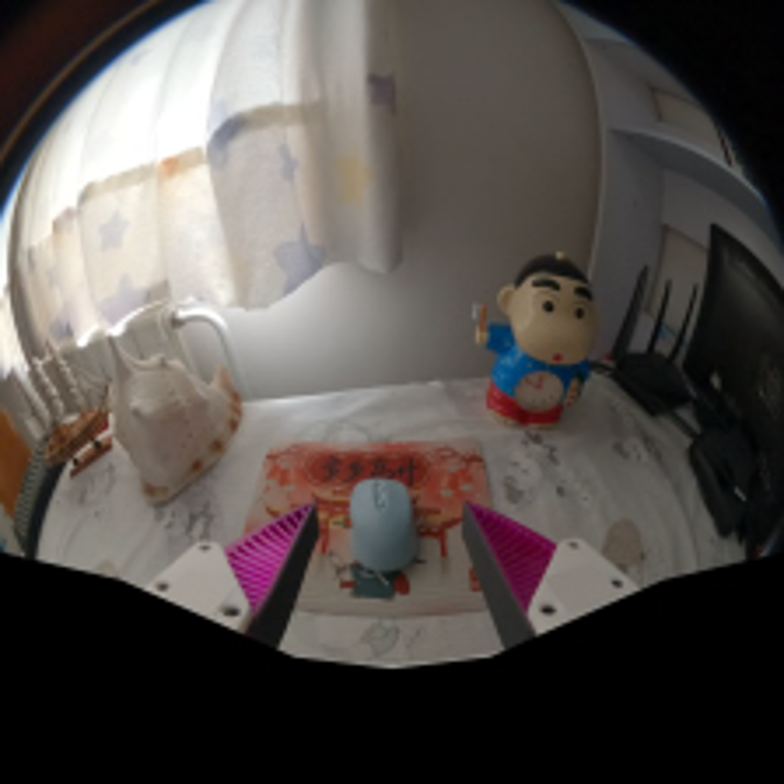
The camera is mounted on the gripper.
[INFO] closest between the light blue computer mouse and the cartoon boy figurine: the light blue computer mouse
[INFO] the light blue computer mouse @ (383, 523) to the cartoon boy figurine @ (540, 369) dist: 9.5 inches
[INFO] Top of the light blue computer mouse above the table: 1.4 inches
